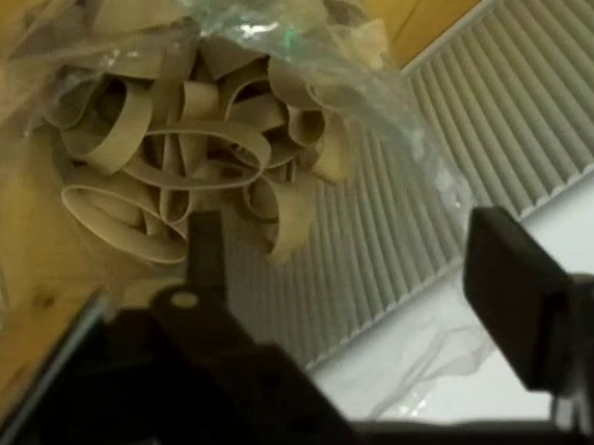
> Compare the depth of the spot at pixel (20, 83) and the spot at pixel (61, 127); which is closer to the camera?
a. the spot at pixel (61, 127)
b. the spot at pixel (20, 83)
b
